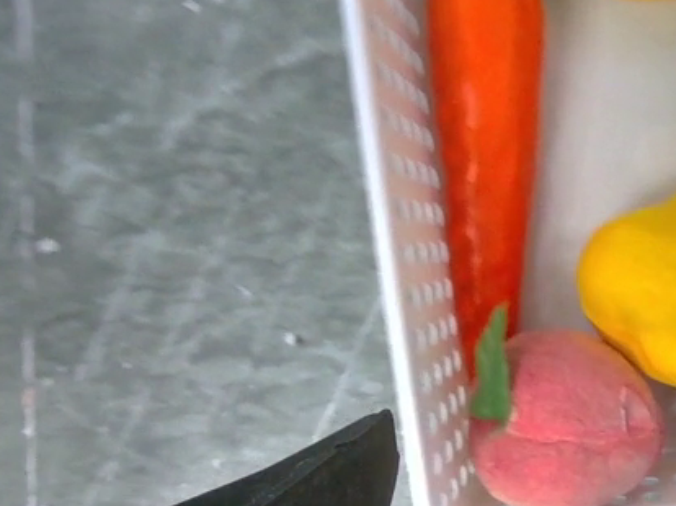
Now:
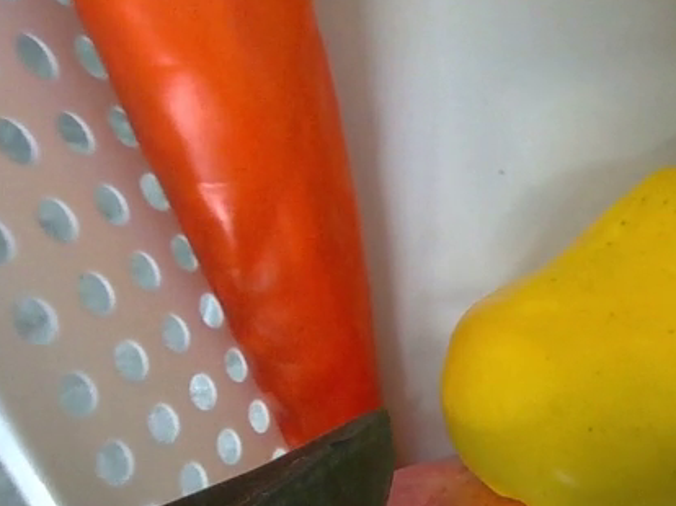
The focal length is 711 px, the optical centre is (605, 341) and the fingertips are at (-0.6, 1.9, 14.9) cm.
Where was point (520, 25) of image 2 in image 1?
[647, 83]
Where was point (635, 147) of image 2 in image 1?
out of view
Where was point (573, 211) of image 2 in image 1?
[661, 196]
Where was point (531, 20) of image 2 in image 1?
[654, 81]
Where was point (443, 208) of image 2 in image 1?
[583, 183]
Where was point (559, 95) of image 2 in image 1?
[662, 126]
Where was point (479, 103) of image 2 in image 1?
[616, 124]
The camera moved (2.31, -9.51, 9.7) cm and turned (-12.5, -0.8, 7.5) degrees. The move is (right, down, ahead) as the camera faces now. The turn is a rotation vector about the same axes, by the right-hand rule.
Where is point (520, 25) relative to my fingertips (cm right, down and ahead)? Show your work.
Same point in image 1: (647, 83)
Lens distortion: small
Without the rotation = (647, 83) rotated by (12.5, 0.8, -7.5) degrees = (613, -115)
Disparity in y = -115 - 25 = -140 px
Pixels from centre = -115 - 341 = -456 px
Depth = (focal length × move down - pixels from centre × move ahead) / disparity = (711 × (-9.51) - (-456) × 9.7) / (-140) = (-6761.61 - (-4423.2)) / (-140) = -2338.41 / (-140) = 16.7 cm
Right of the camera = (x - centre x) × depth / focal length = (520 - 605) × 16.7 / 711 = -2.0 cm
Down from the camera = (y - centre y) × depth / focal length = (25 - 341) × 16.7 / 711 = -7.4 cm
Offset = (right, down, depth) - fingertips = (-2.0, -7.4, 16.7) - (-0.6, 1.9, 14.9) = (-1.4, -9.3, 1.8) cm
Between the fingers? no
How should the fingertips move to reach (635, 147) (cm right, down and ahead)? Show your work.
Same point in image 1: out of view, so can't triangulate
Depth ≈ 18.1 cm
Right of the camera = (x - centre x) × depth / focal length = (635 - 605) × 18.1 / 711 = 0.8 cm
Down from the camera = (y - centre y) × depth / focal length = (147 - 341) × 18.1 / 711 = -4.9 cm
Offset = (right, down, depth) - fingertips = (0.8, -4.9, 18.1) - (-0.6, 1.9, 14.9) = (1.4, -6.8, 3.2) cm
Between the fingers? no
